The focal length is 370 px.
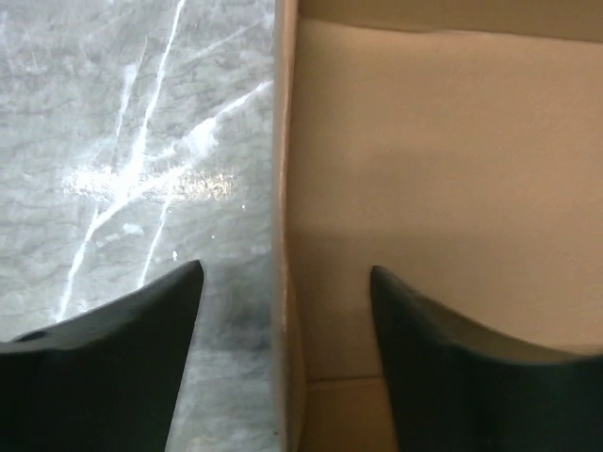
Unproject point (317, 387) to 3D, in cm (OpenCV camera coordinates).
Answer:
(0.8, 7.8, 18.0)

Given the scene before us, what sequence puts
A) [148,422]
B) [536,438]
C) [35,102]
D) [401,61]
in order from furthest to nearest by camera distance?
1. [401,61]
2. [35,102]
3. [148,422]
4. [536,438]

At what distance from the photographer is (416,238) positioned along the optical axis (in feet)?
0.624

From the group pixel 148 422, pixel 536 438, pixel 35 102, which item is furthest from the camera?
pixel 35 102

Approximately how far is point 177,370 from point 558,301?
0.199 m

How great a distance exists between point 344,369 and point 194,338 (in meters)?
0.075

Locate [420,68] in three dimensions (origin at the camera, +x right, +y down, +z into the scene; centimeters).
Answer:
(6.3, -8.3, 19.1)

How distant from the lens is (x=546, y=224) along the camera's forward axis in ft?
0.657

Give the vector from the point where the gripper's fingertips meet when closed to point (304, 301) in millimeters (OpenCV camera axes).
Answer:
(8, 19, 33)

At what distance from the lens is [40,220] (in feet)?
0.549

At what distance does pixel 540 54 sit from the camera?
20.0 cm

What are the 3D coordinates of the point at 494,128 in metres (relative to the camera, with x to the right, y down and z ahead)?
(0.104, -0.054, 0.196)

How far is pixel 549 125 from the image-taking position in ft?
0.658

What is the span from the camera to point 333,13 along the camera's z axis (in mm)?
182

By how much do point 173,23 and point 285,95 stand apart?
6.3 centimetres

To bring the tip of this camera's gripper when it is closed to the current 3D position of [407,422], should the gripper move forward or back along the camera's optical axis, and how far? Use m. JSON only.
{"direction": "back", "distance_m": 0.049}

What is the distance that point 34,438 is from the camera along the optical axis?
62mm

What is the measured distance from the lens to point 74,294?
169 millimetres

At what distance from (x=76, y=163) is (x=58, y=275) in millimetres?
52

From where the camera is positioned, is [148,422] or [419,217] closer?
[148,422]

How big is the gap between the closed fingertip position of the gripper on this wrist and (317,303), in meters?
0.042

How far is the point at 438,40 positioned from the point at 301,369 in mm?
183

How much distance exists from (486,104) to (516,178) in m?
0.043

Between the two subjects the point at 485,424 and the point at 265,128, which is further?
the point at 265,128

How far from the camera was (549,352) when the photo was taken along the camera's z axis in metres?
0.070

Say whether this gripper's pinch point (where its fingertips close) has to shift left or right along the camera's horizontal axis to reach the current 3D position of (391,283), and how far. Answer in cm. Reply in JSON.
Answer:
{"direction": "right", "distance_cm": 3.6}
